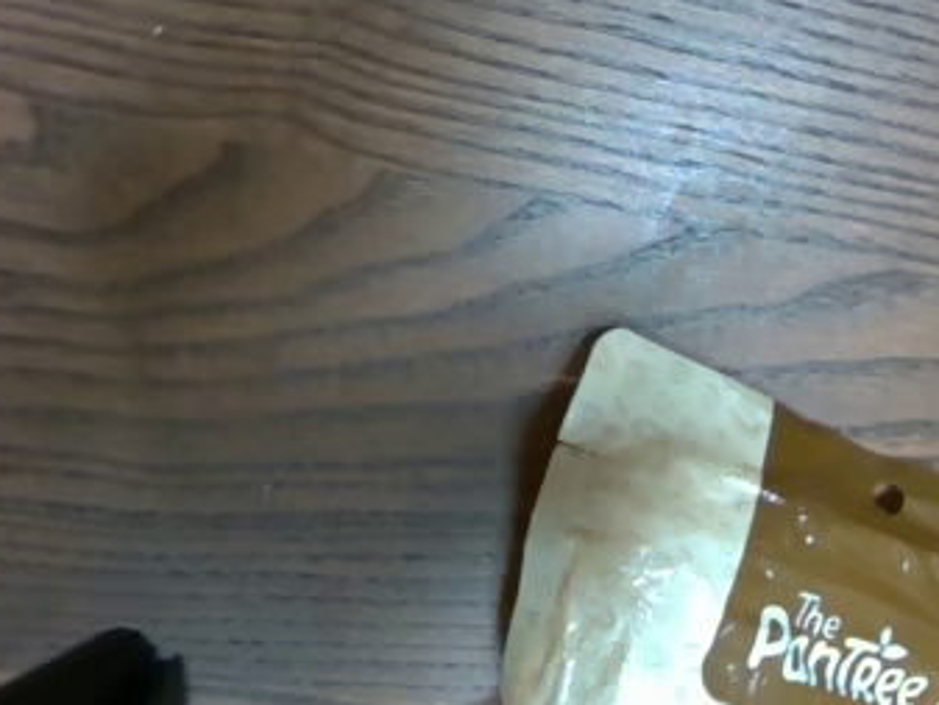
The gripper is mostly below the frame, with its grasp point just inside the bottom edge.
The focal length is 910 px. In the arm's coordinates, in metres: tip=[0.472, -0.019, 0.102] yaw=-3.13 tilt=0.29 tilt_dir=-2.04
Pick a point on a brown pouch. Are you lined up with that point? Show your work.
Brown pouch: pixel (803, 617)
Going straight down, the gripper lands at: (515, 418)
Offset right in the image: about 0.059 m
Offset up in the image: about -0.039 m
Image right, in the arm's axes = (cos(yaw), sin(yaw)) = (cos(-3.13), sin(-3.13)) = (-1.000, -0.012)
Image up, in the arm's axes = (-sin(yaw), cos(yaw)) = (0.012, -1.000)
Move = offset right * image right + offset up * image up = 0.059 * (-1.000, -0.012) + (-0.039) * (0.012, -1.000) = (-0.059, 0.038) m
Target = tip + move = (0.472, -0.019) + (-0.059, 0.038) = (0.413, 0.019) m
Distance to move = sqrt((-0.059)^2 + 0.038^2) = 0.070 m
Lined up (within 0.02 m)? 0.070 >= 0.02, so no
